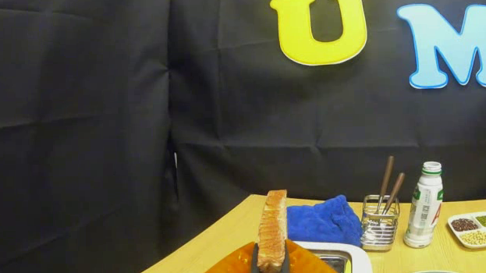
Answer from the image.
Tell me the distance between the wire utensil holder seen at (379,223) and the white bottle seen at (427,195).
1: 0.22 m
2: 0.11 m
2
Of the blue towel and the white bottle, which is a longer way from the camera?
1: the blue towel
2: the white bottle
1
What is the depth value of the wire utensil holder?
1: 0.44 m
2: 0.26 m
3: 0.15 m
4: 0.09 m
1
